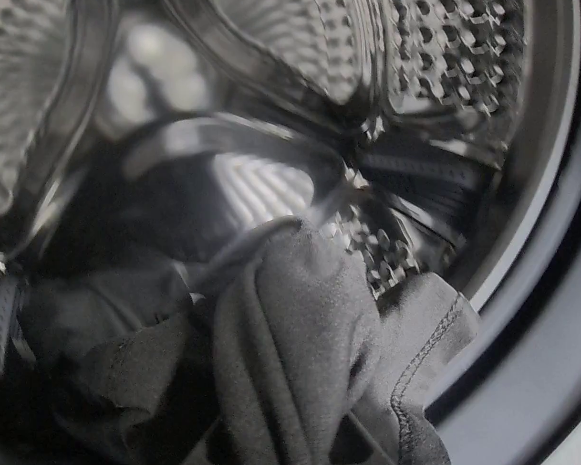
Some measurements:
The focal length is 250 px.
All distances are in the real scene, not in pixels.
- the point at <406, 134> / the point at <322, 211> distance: 14.0 centimeters
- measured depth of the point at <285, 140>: 25.4 centimeters
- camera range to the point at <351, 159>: 31.2 centimeters
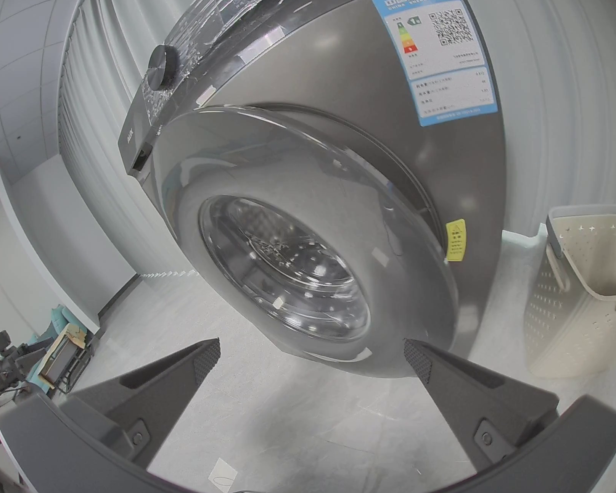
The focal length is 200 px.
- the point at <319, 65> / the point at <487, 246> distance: 23.9 centimeters
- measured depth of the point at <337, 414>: 46.4 centimeters
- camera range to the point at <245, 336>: 87.4 centimeters
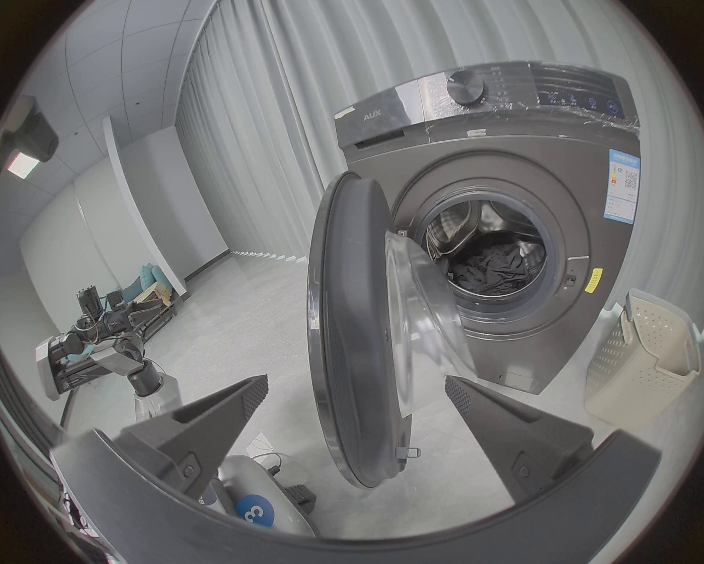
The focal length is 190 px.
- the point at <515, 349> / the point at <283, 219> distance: 182.6 centimeters
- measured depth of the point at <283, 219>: 166.4 centimeters
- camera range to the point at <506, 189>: 25.1 centimeters
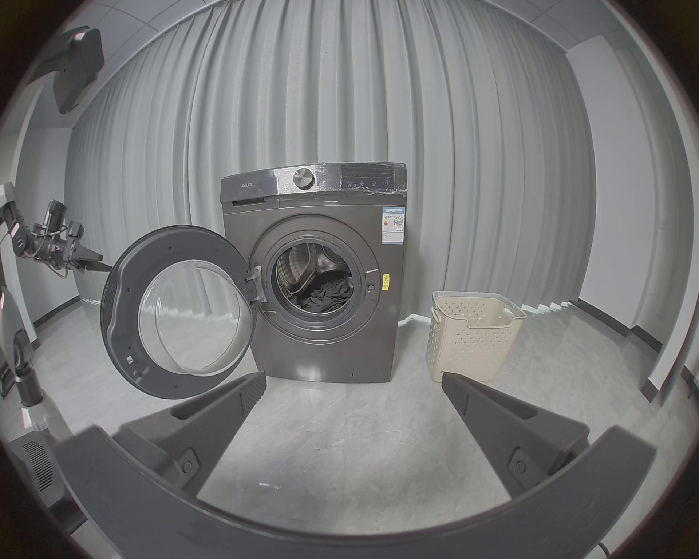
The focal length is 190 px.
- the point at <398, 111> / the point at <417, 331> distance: 131.9 centimeters
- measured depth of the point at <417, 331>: 113.5 centimeters
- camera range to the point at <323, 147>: 93.5 centimeters
